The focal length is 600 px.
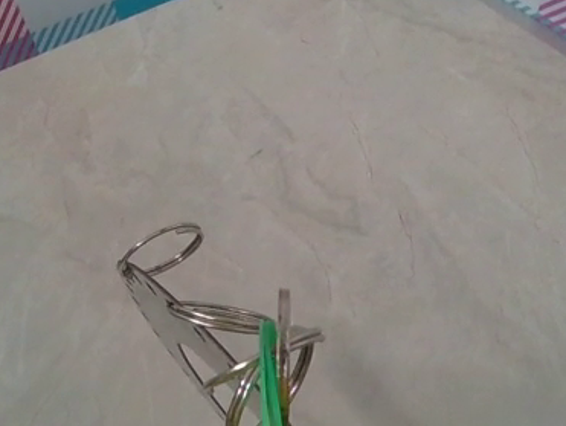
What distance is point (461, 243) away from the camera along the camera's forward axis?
38.4cm

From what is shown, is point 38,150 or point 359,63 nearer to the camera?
point 38,150

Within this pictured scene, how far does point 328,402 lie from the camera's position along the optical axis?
1.061 feet

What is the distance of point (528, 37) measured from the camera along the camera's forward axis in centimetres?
50.8

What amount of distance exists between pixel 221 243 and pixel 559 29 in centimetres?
35.8

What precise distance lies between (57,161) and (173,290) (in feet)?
0.509

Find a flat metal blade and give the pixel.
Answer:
(176,322)

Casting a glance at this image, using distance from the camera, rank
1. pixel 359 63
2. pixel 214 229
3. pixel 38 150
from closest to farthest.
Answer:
pixel 214 229 → pixel 38 150 → pixel 359 63

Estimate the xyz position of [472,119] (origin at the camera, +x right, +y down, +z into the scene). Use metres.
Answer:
(0.140, -0.068, 0.452)

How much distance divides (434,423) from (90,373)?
195mm

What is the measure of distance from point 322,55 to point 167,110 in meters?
0.138

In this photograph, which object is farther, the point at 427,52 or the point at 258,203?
the point at 427,52

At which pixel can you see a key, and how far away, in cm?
(272,400), 7.7 cm

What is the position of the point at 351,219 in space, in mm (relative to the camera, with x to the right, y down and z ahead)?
(45, 5, 402)

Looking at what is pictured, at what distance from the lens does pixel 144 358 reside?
0.346 metres

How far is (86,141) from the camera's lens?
463 millimetres

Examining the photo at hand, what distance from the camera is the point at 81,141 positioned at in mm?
463

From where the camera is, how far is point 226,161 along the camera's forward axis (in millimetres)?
441

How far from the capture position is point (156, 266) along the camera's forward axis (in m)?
0.385
